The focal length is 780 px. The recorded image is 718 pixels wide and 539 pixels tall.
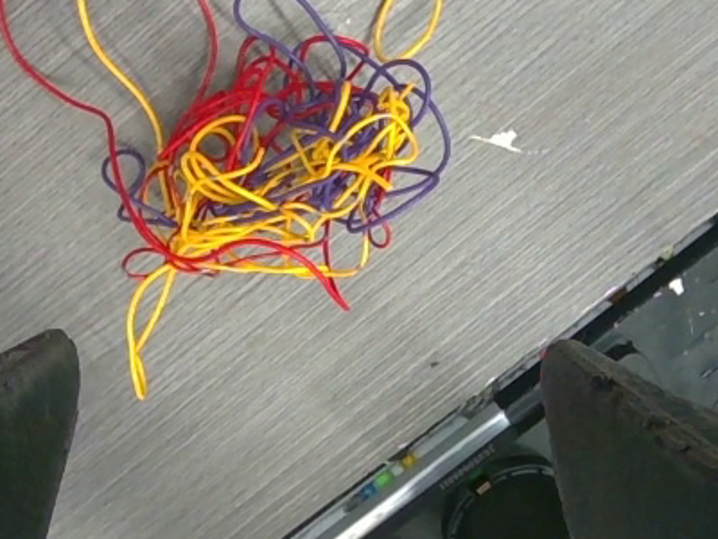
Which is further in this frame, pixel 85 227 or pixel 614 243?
pixel 614 243

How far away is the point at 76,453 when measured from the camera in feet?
1.078

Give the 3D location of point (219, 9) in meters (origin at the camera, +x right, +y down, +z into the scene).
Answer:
(-0.049, -0.092, 0.270)

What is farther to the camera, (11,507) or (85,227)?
(85,227)

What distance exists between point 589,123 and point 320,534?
0.765ft

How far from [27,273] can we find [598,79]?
24.1 centimetres

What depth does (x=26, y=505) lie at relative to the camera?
0.391 feet

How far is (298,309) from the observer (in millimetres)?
329

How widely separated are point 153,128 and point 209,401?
4.83 inches

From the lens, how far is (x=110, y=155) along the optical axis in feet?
0.907

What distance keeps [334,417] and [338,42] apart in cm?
17.5

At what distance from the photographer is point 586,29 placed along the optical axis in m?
0.312

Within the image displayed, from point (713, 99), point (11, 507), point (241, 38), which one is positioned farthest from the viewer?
point (713, 99)

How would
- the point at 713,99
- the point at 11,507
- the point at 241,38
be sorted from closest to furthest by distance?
the point at 11,507 < the point at 241,38 < the point at 713,99

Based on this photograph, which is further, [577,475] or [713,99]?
[713,99]

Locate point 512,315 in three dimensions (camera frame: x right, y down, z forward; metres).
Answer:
(0.070, 0.021, 0.361)

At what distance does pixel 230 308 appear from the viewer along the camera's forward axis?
0.320 m

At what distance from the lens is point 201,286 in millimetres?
313

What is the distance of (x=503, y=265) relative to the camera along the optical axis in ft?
1.143

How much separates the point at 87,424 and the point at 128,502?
4.6 centimetres

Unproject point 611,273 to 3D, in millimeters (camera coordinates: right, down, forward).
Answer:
(117, 2, 367)

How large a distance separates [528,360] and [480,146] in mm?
113

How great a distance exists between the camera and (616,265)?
0.366 meters
